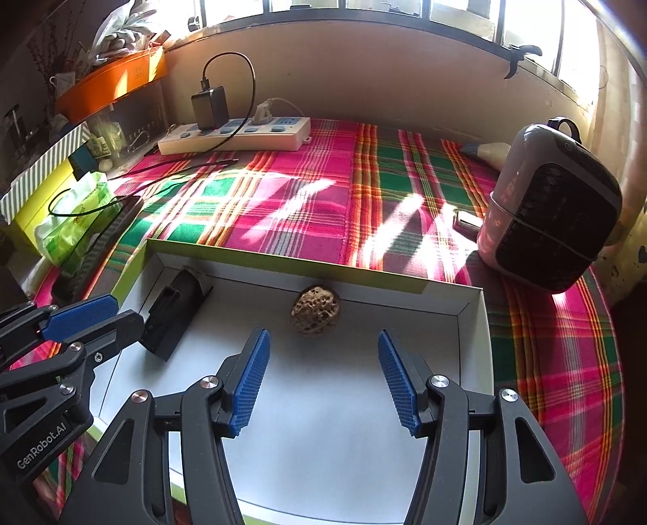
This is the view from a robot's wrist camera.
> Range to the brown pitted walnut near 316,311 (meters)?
0.132 meters
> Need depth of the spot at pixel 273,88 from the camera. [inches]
14.5 inches
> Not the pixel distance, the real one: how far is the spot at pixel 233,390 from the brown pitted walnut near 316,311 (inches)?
2.6 inches
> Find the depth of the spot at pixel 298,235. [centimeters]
20.3 centimeters
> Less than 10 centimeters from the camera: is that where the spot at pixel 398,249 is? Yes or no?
No
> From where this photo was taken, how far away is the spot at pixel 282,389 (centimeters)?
13.0 centimeters
